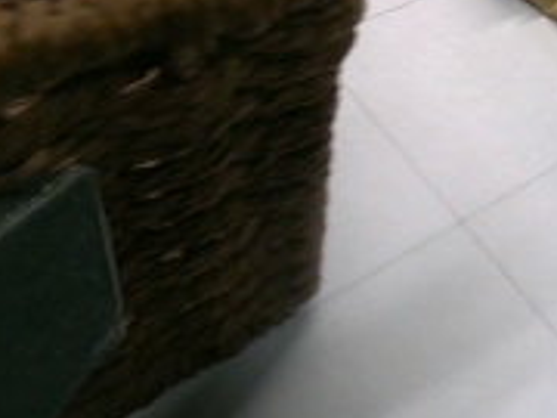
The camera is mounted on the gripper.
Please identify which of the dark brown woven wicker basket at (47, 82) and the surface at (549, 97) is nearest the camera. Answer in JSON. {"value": "dark brown woven wicker basket at (47, 82)"}
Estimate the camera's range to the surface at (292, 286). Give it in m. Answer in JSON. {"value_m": 0.175}
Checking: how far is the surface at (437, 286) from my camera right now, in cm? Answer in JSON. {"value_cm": 19.7}
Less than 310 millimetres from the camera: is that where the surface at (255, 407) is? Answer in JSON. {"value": true}
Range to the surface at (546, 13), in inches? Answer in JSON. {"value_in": 10.2}
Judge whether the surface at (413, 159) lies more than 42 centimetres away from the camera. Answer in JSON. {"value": false}
